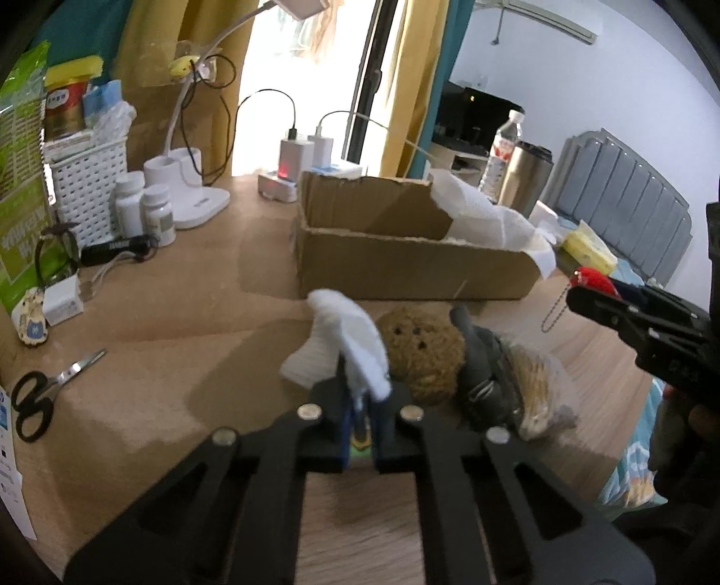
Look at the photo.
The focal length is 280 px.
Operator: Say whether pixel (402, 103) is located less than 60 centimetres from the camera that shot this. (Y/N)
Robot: N
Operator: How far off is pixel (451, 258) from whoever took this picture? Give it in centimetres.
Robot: 21.3 centimetres
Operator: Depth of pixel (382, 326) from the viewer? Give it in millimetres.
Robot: 179 millimetres
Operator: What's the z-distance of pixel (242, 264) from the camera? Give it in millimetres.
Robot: 244 millimetres
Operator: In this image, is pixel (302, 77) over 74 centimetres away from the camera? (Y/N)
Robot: Y
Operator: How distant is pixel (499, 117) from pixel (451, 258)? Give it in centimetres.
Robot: 191.7 centimetres
